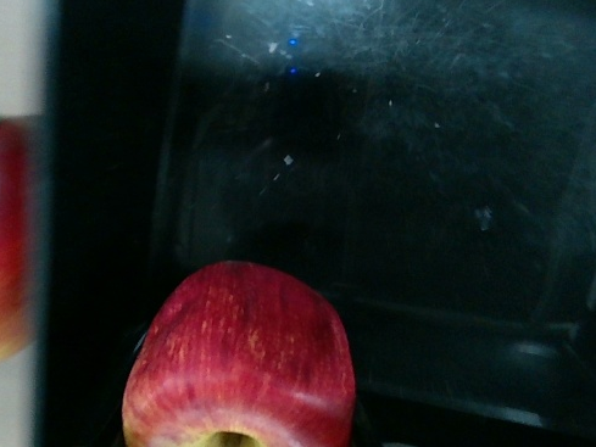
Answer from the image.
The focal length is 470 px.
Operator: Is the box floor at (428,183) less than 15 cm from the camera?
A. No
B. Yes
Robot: A.
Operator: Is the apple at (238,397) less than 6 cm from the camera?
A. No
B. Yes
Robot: A.
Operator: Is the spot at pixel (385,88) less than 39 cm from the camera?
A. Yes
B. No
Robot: A.
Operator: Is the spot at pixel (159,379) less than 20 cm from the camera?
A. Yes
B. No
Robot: A.
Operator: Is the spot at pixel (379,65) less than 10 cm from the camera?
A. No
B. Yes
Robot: A.
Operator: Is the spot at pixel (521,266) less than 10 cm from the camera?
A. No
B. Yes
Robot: A.
